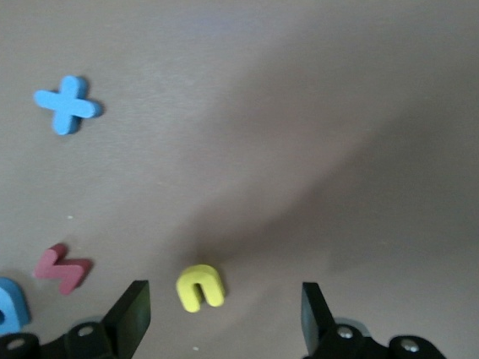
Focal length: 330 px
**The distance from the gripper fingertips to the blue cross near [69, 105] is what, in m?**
0.126 m

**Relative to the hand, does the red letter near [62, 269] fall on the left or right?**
left

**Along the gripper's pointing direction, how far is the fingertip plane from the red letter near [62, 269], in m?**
0.024 m

